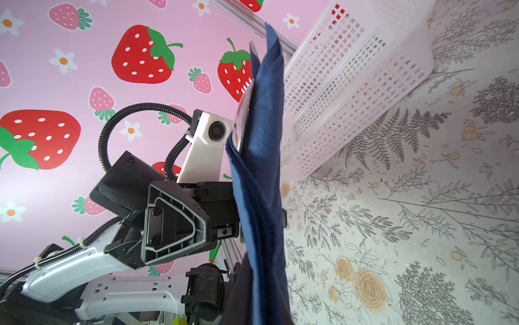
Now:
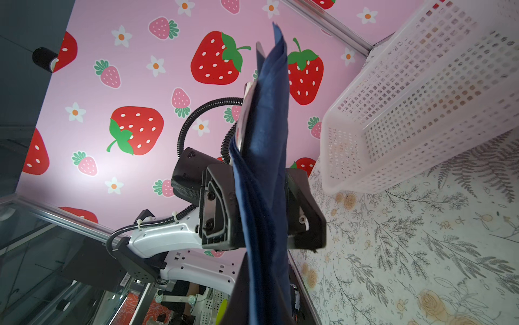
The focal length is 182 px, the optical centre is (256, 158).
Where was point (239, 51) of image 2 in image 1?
[170, 48]
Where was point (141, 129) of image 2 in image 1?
[48, 137]
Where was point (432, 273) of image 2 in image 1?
[343, 241]
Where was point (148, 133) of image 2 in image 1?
[59, 142]
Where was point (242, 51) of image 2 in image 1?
[174, 48]
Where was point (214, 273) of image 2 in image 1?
[147, 293]
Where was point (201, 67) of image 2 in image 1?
[125, 63]
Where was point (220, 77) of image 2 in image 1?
[150, 75]
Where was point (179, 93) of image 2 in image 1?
[98, 92]
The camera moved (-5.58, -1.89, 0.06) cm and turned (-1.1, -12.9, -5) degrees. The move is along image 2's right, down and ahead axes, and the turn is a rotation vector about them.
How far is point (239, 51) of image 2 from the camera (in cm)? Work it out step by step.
Same point in image 1: (170, 48)
Lens distortion: small, but non-square pixels can throw off triangulation
Estimated depth ≈ 65.7 cm
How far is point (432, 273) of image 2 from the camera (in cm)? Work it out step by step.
Same point in image 1: (343, 241)
Lens distortion: small, but non-square pixels can throw off triangulation
Estimated depth ≈ 24.8 cm
